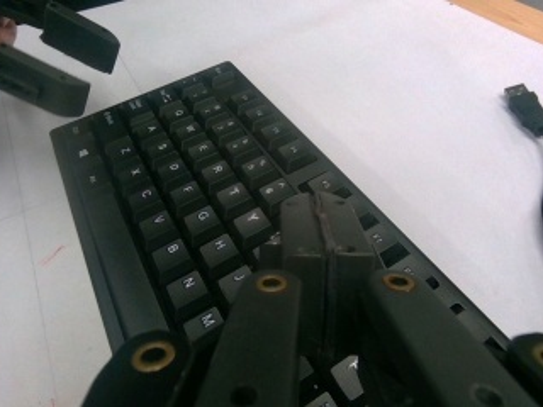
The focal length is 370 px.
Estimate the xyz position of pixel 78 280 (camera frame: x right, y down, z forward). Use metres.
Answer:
(-0.093, 0.037, 0.179)

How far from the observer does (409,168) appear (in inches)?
8.34

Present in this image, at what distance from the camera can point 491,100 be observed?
9.68 inches

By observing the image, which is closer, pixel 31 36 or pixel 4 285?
pixel 4 285

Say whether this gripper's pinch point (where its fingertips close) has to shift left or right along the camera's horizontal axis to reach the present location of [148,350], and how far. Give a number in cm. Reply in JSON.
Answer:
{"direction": "left", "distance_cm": 3.0}

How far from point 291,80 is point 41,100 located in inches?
6.30

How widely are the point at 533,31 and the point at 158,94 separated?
0.308 meters

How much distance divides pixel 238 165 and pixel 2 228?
0.437 ft

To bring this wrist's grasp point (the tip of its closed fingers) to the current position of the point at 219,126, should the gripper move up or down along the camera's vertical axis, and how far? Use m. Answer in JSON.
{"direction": "up", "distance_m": 0.051}

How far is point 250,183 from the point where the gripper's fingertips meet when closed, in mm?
77

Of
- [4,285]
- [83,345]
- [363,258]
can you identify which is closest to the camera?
[363,258]

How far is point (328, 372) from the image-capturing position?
0.408 ft

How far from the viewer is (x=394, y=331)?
2.31 inches

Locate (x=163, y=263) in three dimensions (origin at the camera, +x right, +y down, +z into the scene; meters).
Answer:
(-0.046, 0.026, 0.159)

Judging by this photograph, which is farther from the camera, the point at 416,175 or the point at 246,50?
the point at 246,50

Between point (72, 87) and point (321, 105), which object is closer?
point (72, 87)

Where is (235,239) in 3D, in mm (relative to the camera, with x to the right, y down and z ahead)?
(-16, 17, 169)

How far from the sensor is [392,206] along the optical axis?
19.6 centimetres

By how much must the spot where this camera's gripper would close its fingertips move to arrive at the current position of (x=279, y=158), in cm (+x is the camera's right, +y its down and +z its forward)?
(-0.7, -3.0, 8.3)

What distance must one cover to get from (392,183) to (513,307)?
0.272 feet

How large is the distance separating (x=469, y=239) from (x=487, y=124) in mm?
94

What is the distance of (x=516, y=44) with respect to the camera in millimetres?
286

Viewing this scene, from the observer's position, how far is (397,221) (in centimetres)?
19.0

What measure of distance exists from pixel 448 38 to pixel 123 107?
258 millimetres

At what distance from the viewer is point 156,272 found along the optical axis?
0.158 m

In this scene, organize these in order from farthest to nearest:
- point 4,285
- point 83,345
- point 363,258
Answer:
1. point 4,285
2. point 83,345
3. point 363,258

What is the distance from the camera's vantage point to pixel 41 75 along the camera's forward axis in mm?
183
